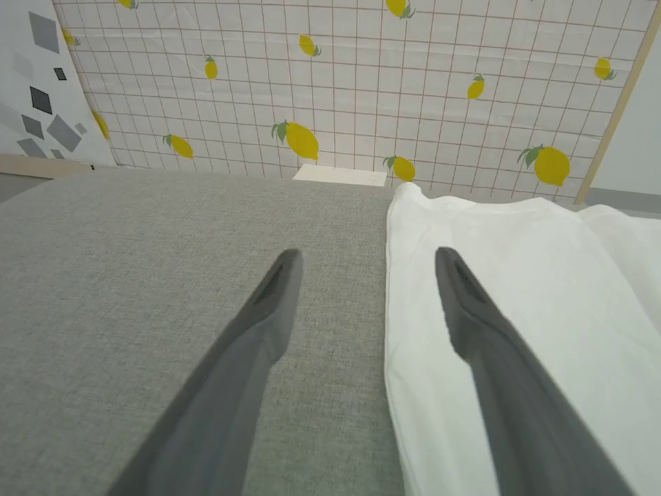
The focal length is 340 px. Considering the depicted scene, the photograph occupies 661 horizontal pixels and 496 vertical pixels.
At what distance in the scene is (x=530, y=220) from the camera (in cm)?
26.0

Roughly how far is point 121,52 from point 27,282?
0.77 metres

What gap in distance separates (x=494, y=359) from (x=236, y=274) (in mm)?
181

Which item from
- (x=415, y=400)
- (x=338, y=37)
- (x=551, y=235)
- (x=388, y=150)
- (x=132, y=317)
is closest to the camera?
(x=415, y=400)

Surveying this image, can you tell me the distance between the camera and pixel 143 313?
7.94 inches

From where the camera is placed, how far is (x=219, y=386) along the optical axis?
6.8 cm

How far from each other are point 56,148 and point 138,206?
0.97 meters

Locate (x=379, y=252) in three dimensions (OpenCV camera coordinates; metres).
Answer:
(0.034, 0.003, 0.238)

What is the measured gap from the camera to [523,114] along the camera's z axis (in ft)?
2.14

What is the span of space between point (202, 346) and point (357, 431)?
9.1 cm

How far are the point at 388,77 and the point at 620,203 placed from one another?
756 millimetres

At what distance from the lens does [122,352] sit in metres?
0.18

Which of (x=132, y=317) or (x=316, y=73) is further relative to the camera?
(x=316, y=73)

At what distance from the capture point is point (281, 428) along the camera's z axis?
14.7 cm

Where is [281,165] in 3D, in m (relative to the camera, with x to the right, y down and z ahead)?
(-0.123, -0.209, 0.863)

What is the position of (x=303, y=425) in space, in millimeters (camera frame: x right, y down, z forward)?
(-12, 75, 147)

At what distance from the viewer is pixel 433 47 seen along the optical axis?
0.62m

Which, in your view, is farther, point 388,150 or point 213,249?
point 388,150

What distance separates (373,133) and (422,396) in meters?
0.69

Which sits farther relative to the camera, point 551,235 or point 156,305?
point 551,235

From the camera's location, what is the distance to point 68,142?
969 millimetres

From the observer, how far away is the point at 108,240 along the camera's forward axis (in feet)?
0.85

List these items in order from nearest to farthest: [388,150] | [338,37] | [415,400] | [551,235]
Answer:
[415,400] < [551,235] < [338,37] < [388,150]
